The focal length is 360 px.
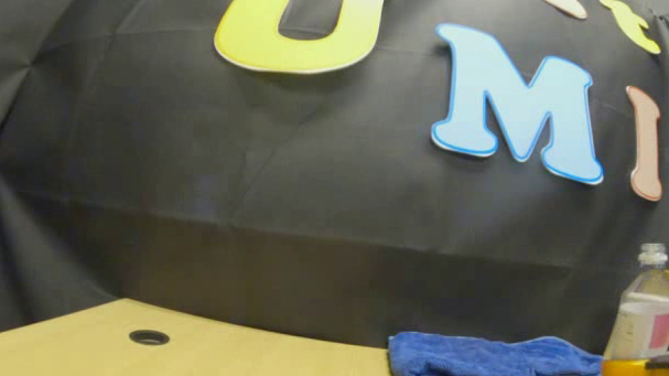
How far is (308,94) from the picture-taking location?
0.61 meters

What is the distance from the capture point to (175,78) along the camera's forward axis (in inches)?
23.99

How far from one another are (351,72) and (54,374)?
676 millimetres

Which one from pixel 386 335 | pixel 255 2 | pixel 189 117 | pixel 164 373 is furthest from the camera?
pixel 255 2

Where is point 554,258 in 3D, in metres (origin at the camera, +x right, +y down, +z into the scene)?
(0.416, 0.132, 0.558)

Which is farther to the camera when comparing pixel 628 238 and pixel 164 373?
pixel 628 238

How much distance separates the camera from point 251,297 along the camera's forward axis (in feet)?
1.83

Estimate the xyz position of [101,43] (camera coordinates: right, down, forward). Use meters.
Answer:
(-0.531, -0.416, 0.634)

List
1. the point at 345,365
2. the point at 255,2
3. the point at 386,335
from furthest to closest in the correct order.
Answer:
the point at 255,2, the point at 386,335, the point at 345,365

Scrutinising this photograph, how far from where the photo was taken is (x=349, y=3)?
25.83 inches

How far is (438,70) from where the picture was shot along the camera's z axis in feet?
2.06

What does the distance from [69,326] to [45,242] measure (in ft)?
0.99

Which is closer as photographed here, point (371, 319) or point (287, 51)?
point (371, 319)

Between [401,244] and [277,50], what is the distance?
1.516ft

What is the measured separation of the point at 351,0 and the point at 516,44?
36.6 cm

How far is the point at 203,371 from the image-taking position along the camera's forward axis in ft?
1.12

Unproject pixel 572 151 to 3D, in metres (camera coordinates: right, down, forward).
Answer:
(0.473, -0.105, 0.592)

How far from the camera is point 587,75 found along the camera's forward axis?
2.086 ft

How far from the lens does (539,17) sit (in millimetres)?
676

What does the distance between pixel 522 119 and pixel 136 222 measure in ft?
2.46

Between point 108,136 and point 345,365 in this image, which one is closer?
point 345,365

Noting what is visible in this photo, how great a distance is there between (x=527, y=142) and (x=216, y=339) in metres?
0.67

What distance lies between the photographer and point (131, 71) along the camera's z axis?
61.4cm
